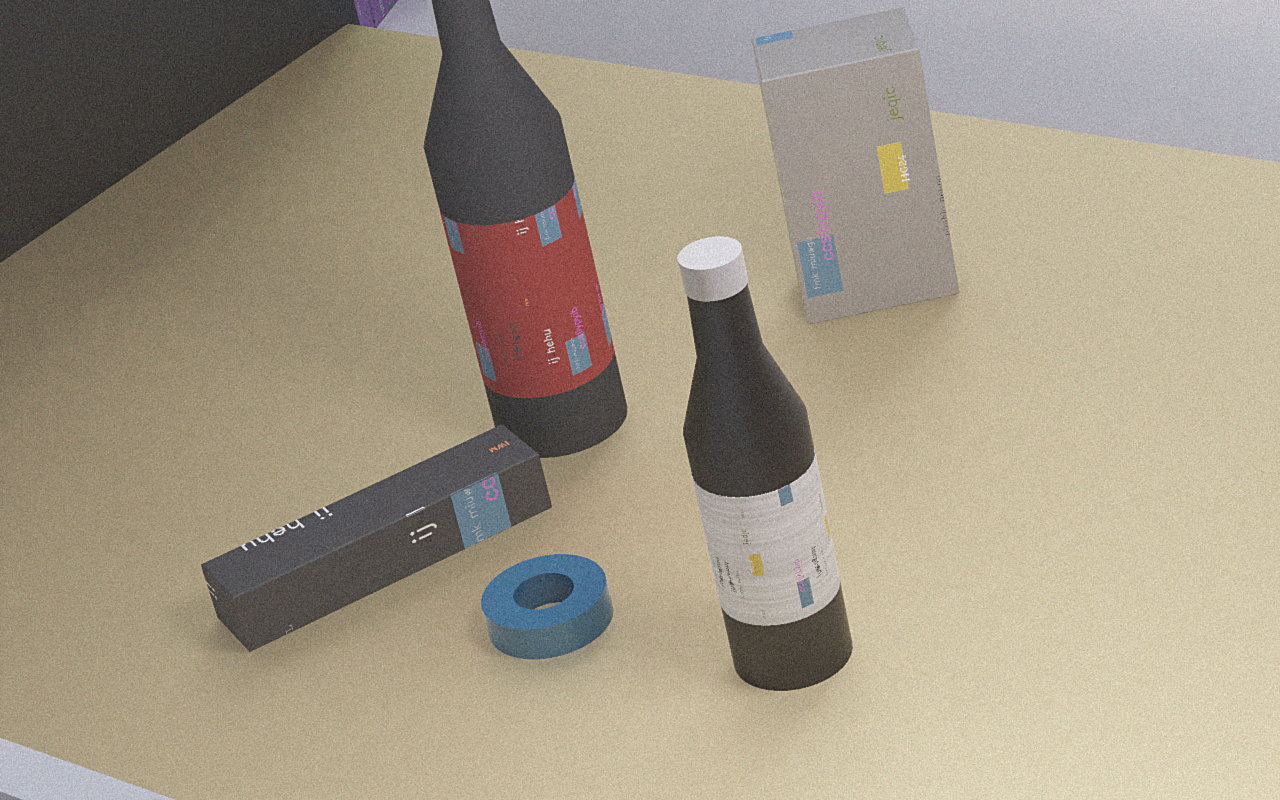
- Is it the spot at <677, 195> or the bottle at <758, 487> that's closer to the camera?
= bottle at <758, 487>
- What's the depth to the box at <376, 537>? Use meters. Round it.
= 1.7
- How much is the distance from the box at <376, 537> to the bottle at <758, 487>? Use meters. Round it.
= 0.3
- the spot at <388, 262> further than 0.83 metres from cam
= Yes
- how far away is the spot at <1001, 119> from the camera in this shot
Use meters. Round it.
= 2.2
- Which sits closer to the camera, the spot at <937, 293> or the spot at <833, 562>, in this frame?
= spot at <833, 562>
